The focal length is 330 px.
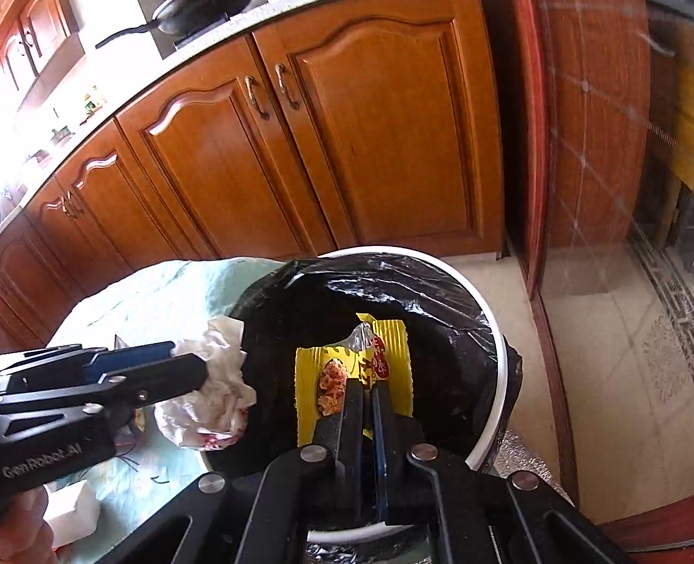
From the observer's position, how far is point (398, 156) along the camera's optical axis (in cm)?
69.1

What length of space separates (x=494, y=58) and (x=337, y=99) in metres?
0.347

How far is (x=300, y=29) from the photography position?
50.1 centimetres

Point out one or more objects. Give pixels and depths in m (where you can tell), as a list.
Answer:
- yellow snack wrapper (353,364): 0.132 m
- glass door (676,151)
- paper ball (211,396): 0.150 m
- white box (72,514)

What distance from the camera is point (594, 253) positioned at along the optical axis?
1.194 feet

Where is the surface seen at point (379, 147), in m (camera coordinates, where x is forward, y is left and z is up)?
(0.682, -0.068, 0.296)

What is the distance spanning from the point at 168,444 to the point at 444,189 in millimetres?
729

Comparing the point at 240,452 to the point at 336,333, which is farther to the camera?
the point at 336,333

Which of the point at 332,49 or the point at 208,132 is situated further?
the point at 208,132

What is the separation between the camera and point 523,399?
59.0 centimetres

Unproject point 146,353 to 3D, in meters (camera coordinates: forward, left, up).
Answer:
(0.150, 0.108, -0.036)

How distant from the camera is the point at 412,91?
576mm

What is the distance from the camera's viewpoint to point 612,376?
0.313 metres

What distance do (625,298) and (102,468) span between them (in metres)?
0.585

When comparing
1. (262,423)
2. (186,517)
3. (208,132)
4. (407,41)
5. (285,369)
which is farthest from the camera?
(208,132)

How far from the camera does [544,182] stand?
1.730 feet

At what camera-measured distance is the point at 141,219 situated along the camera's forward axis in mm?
908

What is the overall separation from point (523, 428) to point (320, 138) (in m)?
0.750
